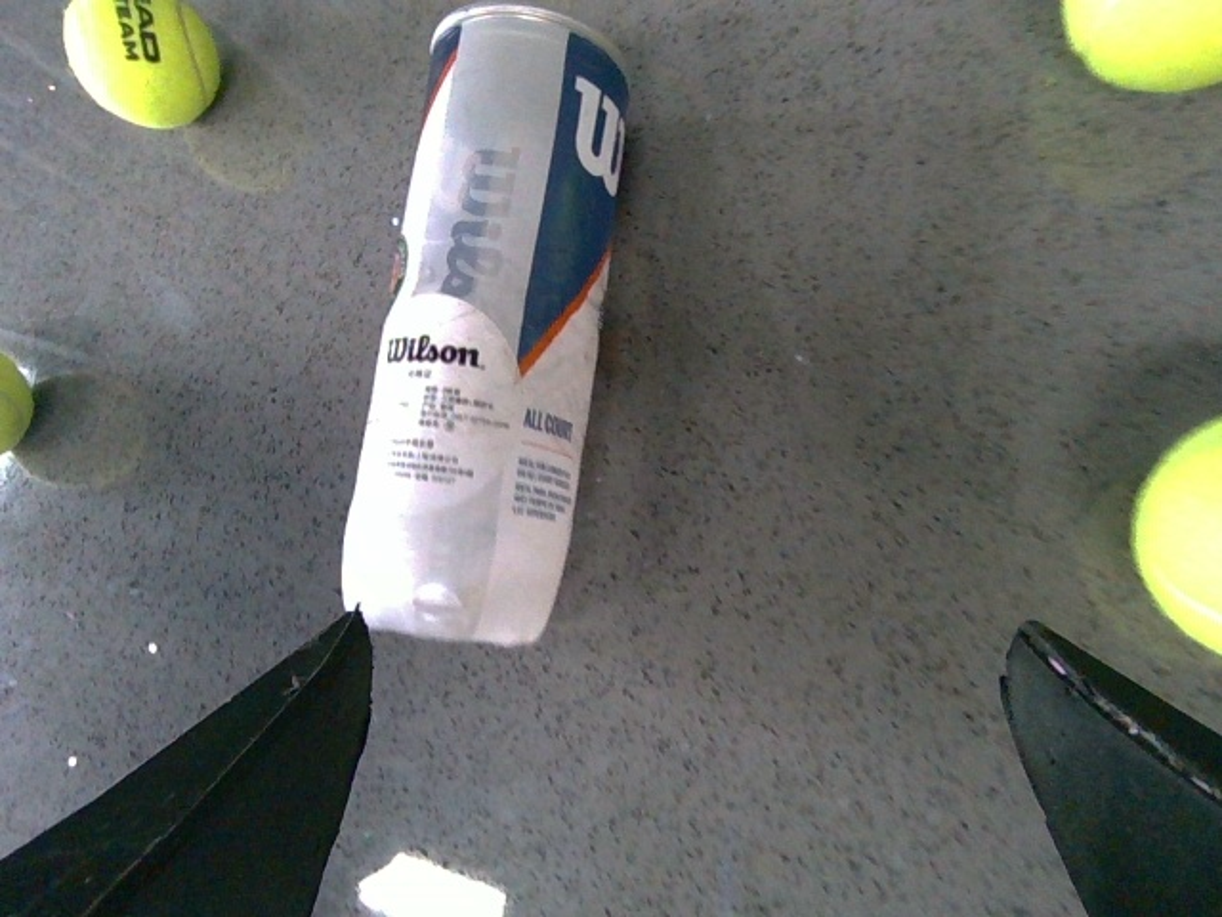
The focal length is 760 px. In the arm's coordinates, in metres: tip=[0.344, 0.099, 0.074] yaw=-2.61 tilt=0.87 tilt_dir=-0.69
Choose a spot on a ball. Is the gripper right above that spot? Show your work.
Ball: pixel (142, 56)
Spot straight below the gripper: (814, 667)
Error right in the image: about -0.271 m
Error up in the image: about 0.261 m
Image right, in the arm's axes = (cos(yaw), sin(yaw)) = (cos(-2.61), sin(-2.61)) = (-0.862, -0.507)
Image up, in the arm's axes = (-sin(yaw), cos(yaw)) = (0.507, -0.862)
Move = error right * image right + error up * image up = -0.271 * (-0.862, -0.507) + 0.261 * (0.507, -0.862) = (0.366, -0.088) m
Goal = tip + move = (0.344, 0.099) + (0.366, -0.088) = (0.710, 0.011) m
Distance to move = sqrt(0.366^2 + (-0.088)^2) = 0.376 m
Lined up (within 0.02 m)? 0.376 >= 0.02, so no
